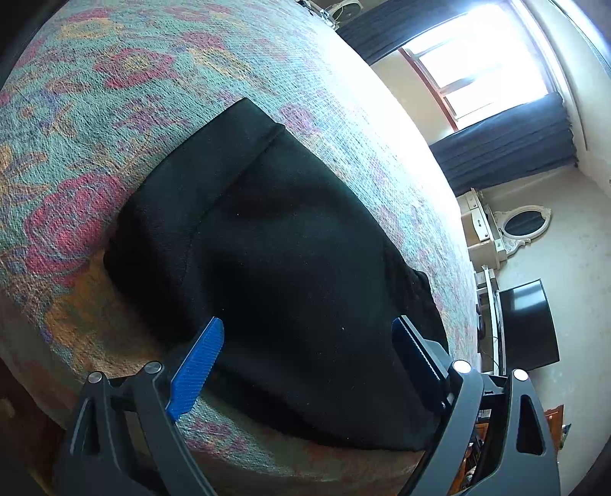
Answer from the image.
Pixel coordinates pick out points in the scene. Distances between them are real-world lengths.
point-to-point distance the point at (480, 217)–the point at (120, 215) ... 3022 millimetres
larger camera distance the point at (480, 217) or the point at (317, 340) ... the point at (480, 217)
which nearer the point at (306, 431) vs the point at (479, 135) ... the point at (306, 431)
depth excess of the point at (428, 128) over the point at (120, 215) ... 2440 millimetres
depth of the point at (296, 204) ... 161 millimetres
